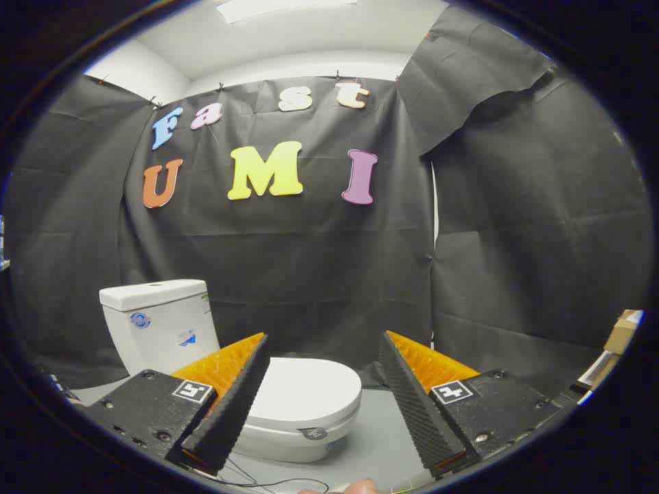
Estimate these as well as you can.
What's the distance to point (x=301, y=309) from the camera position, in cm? About 105.7 centimeters from the camera.
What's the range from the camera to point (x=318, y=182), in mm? Looks like 1015 millimeters.
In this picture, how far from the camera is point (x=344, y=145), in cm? The depth is 101.2 centimeters.
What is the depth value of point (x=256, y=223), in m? That's 1.021 meters.
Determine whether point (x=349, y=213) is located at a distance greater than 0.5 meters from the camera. Yes
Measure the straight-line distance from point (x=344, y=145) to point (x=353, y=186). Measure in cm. The distance is about 26.7 centimeters.
